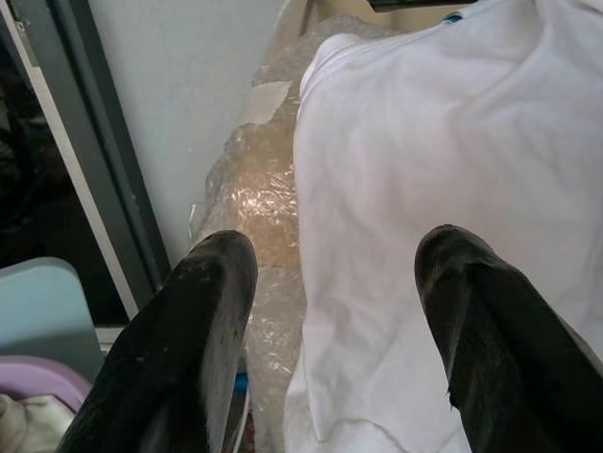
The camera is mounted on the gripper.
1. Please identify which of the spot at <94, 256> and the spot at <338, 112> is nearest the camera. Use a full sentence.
Between the spot at <94, 256> and the spot at <338, 112>, the one more in the foreground is the spot at <338, 112>.
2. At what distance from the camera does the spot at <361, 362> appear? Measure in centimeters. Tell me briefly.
The spot at <361, 362> sits 15.5 centimeters from the camera.
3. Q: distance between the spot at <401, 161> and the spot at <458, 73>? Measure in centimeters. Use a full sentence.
The straight-line distance between the spot at <401, 161> and the spot at <458, 73> is 3.6 centimeters.
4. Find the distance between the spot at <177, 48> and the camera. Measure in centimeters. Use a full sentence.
From the lens, the spot at <177, 48> is about 66.3 centimeters away.
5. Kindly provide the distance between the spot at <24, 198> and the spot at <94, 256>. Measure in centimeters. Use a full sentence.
The distance of the spot at <24, 198> from the spot at <94, 256> is about 17.4 centimeters.
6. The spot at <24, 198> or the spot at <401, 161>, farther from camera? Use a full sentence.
Of the spot at <24, 198> and the spot at <401, 161>, the camera is farther from the spot at <24, 198>.
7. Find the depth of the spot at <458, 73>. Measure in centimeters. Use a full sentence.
The estimated depth of the spot at <458, 73> from the camera is 15.0 centimeters.
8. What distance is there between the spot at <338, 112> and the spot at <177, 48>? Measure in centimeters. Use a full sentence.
The spot at <177, 48> lies at a distance from the spot at <338, 112> of about 58.3 centimeters.
